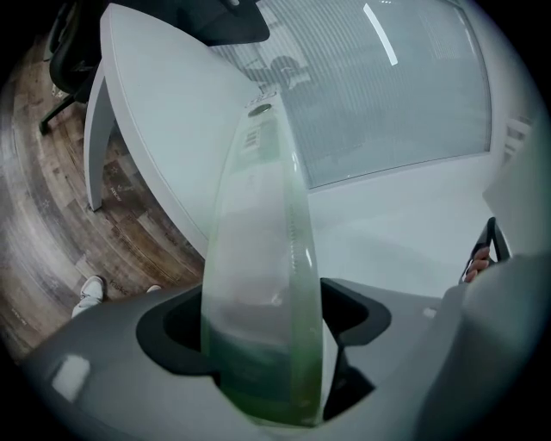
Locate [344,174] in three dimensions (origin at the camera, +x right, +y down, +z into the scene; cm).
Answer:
(37.0, -23.3, 61.6)

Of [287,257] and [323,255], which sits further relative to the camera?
[323,255]

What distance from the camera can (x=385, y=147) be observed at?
0.485m

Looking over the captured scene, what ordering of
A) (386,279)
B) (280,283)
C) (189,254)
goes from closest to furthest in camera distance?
(280,283) < (386,279) < (189,254)

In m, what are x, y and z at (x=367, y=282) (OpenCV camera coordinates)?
(0.391, 0.273, 0.447)

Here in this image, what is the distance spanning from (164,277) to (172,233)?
0.854 ft

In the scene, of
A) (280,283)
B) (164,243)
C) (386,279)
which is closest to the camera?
(280,283)

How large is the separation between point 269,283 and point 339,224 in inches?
32.07

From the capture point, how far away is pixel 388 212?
65.4cm

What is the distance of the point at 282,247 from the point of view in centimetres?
7.8

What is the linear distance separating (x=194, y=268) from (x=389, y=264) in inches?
42.86

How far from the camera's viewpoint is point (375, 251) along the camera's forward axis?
534 millimetres

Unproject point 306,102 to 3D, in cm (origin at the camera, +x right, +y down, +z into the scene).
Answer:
(14.1, -51.0, 44.6)

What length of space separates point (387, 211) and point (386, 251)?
1.016 ft

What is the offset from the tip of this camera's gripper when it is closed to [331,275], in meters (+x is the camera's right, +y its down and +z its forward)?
(0.255, 0.211, 0.438)

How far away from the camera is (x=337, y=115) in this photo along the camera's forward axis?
45.7 centimetres

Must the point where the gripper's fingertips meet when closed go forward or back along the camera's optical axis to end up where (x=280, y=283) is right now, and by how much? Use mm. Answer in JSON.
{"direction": "back", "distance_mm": 41}

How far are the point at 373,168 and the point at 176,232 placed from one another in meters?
1.181

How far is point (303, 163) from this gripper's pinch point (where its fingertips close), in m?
0.623

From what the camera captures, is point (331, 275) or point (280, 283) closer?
point (280, 283)

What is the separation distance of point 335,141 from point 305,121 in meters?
0.169

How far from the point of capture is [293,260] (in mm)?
74

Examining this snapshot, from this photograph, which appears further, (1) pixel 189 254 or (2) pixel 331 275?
(1) pixel 189 254

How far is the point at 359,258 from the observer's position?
545mm

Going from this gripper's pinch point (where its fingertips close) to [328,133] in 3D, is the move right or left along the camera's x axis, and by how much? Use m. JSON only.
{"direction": "right", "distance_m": 0.242}

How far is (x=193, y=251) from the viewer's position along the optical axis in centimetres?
76.3

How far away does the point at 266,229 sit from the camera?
0.276ft
